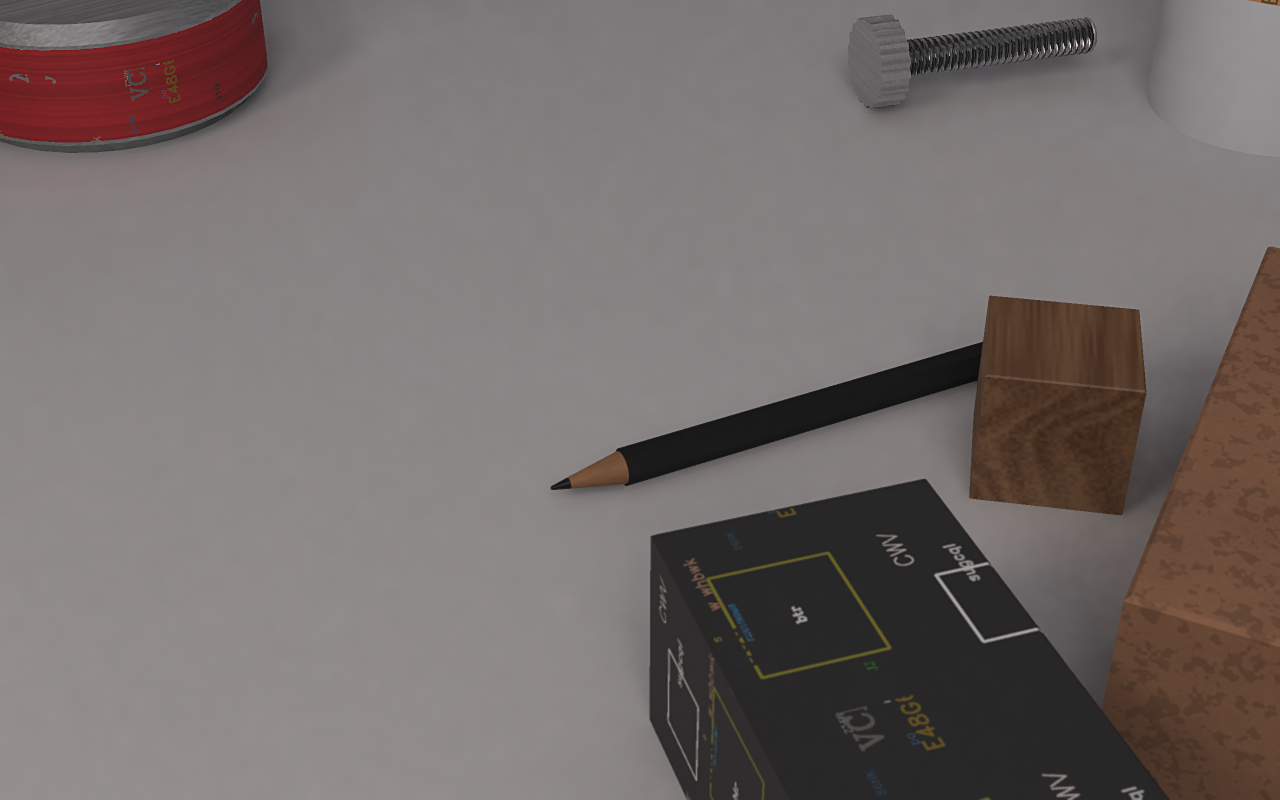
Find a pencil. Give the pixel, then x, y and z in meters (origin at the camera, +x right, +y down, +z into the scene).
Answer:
(779, 420), at (0.027, 0.004, 0.352)

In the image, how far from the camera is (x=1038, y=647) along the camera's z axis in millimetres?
248

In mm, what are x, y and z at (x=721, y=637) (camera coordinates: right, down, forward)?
(11, 33, 250)

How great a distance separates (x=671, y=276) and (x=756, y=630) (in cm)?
16.9

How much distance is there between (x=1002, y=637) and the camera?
25.0 centimetres

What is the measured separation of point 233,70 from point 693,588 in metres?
0.264

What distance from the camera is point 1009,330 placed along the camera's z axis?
33.7cm

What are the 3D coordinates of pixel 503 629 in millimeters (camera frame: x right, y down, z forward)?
(-24, 40, 311)

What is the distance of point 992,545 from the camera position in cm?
33.0

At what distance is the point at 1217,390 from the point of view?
30.0 cm

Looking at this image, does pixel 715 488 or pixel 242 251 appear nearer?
pixel 715 488

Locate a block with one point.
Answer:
[1057,405]

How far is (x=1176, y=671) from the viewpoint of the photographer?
0.260m

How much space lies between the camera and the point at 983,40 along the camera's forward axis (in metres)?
0.480

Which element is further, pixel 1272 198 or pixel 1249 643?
pixel 1272 198

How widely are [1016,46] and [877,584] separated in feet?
0.865

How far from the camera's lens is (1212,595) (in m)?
0.257

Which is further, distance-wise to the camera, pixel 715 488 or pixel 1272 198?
pixel 1272 198

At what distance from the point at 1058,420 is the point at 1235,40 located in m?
0.168
